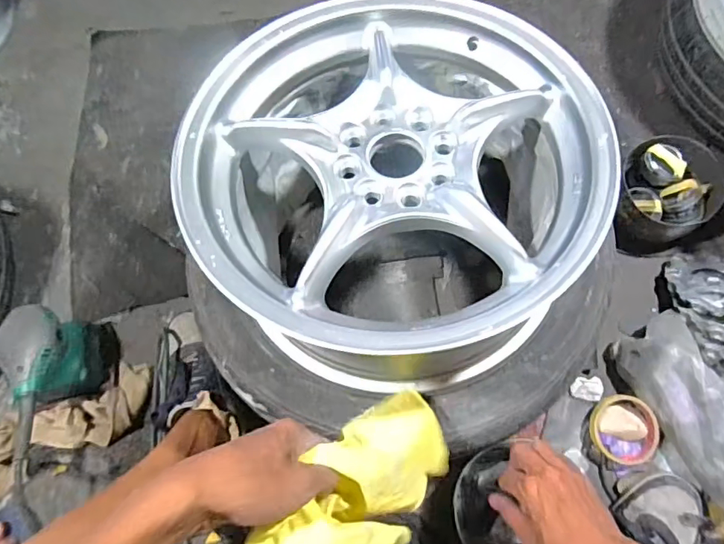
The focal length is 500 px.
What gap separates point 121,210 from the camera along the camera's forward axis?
0.868 m

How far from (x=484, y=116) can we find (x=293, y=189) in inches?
11.11

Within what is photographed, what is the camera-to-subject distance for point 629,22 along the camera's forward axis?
0.908 metres

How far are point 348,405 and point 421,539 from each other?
0.733 feet

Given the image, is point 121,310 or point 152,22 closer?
point 121,310

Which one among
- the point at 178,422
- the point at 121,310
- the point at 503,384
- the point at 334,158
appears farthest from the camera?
the point at 121,310

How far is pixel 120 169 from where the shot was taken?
89.7 centimetres

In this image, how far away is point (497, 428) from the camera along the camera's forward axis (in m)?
0.537

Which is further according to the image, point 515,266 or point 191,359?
point 191,359

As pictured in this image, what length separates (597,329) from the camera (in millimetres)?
562

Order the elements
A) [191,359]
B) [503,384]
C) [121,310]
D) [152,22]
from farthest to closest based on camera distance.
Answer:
[152,22], [121,310], [191,359], [503,384]

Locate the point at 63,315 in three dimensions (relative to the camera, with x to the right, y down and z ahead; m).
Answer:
(-0.441, 0.063, 0.802)

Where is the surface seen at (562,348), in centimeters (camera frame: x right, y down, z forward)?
(22.6, 8.5, 54.3)

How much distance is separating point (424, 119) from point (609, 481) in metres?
0.530

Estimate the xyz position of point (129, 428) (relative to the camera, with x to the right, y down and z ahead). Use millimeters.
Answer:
(-305, 207, 711)

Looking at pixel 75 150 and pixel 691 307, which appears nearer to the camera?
pixel 691 307

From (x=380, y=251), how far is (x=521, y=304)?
40.0 cm

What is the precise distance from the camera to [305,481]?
352 mm

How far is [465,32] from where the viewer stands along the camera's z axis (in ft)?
1.804

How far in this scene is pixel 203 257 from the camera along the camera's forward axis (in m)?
0.431

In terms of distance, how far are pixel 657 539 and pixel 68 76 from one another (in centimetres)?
120.4

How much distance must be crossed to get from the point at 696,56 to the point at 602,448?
2.050ft

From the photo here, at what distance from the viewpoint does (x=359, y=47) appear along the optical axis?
21.85 inches
